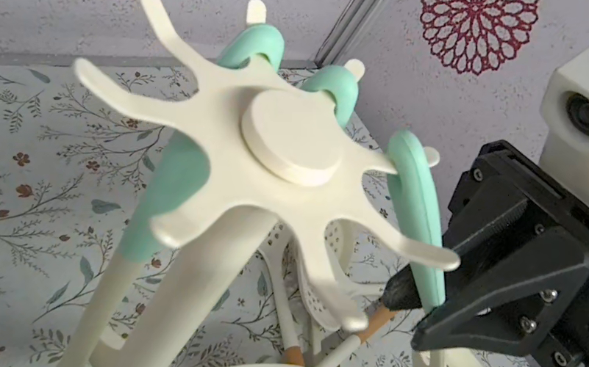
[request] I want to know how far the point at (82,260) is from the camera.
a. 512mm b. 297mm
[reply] a
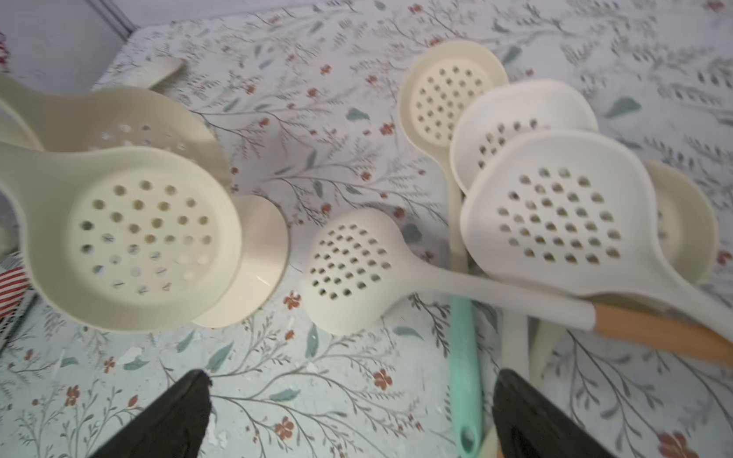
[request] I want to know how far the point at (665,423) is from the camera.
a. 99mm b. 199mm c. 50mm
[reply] b
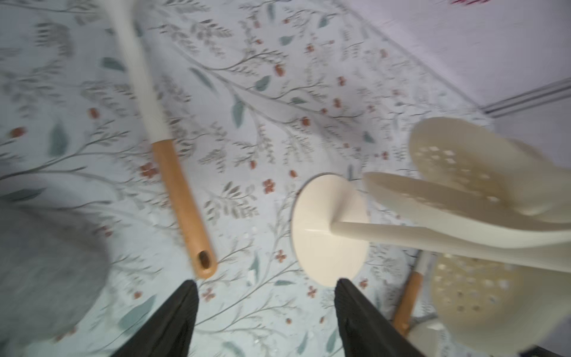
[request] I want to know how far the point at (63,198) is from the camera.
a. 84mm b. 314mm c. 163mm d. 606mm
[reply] c
